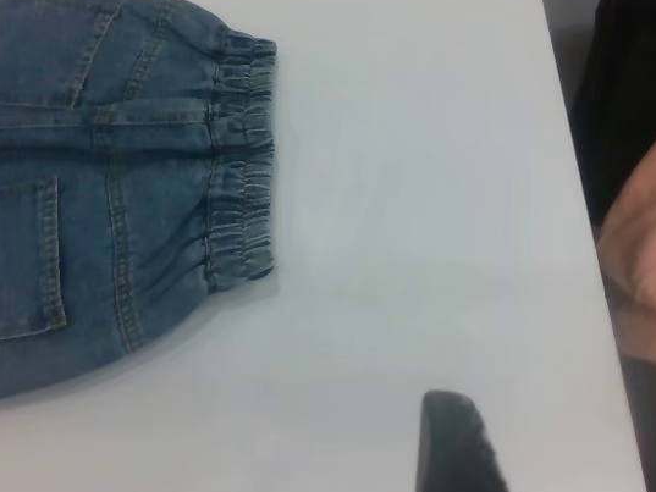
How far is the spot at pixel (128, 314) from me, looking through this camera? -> About 43.1 cm.
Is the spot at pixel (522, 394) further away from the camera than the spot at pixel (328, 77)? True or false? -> False.
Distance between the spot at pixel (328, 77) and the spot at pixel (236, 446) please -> About 28.0 cm.
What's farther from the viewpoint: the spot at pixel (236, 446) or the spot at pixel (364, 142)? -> The spot at pixel (364, 142).
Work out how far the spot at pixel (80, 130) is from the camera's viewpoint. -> About 48.4 cm.
